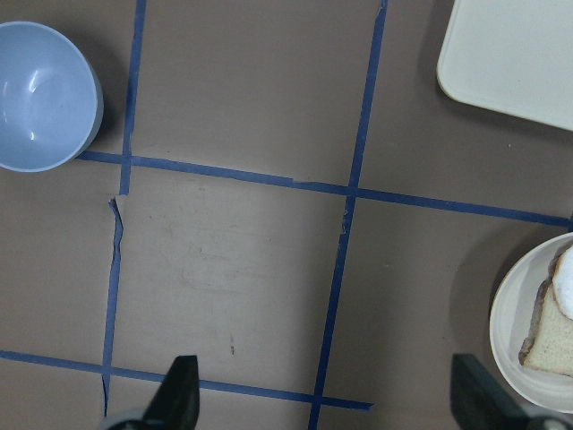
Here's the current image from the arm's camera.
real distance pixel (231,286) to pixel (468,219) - 26.4 cm.
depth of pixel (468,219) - 44.1 cm.
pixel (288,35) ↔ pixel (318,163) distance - 13.1 cm.
